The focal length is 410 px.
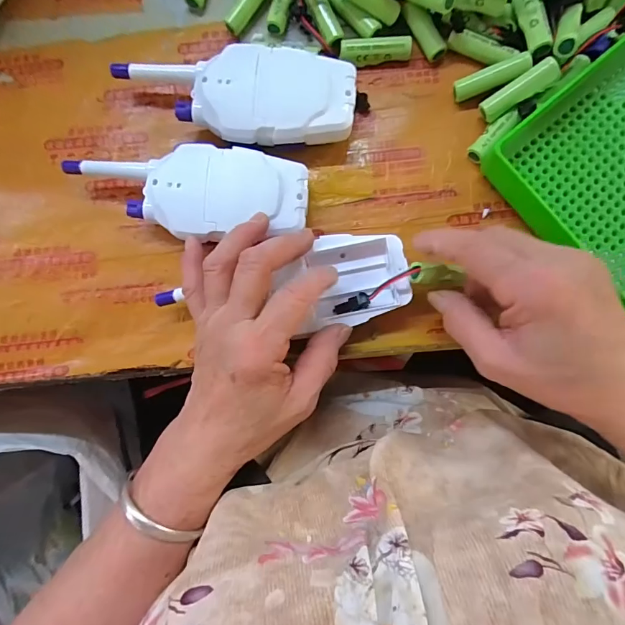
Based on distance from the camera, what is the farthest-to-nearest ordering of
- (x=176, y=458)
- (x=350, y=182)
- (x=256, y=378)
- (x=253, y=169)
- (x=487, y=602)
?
(x=350, y=182) → (x=253, y=169) → (x=176, y=458) → (x=256, y=378) → (x=487, y=602)

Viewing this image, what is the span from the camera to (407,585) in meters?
0.169

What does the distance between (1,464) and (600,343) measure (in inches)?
25.92

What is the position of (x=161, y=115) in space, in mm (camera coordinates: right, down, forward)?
(-114, -149, 307)

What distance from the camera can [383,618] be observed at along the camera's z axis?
16.5cm

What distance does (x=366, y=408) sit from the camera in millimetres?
303

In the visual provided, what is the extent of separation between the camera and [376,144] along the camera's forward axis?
11.74 inches

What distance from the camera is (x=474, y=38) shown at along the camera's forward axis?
284 millimetres

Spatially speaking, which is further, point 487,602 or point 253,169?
point 253,169

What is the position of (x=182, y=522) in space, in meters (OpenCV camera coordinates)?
(-0.076, 0.123, 0.237)

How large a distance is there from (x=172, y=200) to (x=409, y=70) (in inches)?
7.77

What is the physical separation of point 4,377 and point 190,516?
182mm

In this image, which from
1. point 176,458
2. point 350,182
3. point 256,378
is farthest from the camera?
point 350,182

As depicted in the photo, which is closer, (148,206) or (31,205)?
(148,206)

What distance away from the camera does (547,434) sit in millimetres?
285

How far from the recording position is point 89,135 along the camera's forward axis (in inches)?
12.13

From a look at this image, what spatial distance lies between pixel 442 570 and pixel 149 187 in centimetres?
27.1

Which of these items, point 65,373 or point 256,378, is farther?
point 65,373

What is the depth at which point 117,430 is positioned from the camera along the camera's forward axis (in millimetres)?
443

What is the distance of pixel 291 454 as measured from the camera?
0.926ft

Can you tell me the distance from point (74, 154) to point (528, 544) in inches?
14.66

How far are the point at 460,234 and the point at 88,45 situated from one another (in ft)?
1.037

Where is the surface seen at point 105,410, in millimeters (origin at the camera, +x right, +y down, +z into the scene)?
(-222, 105, 436)
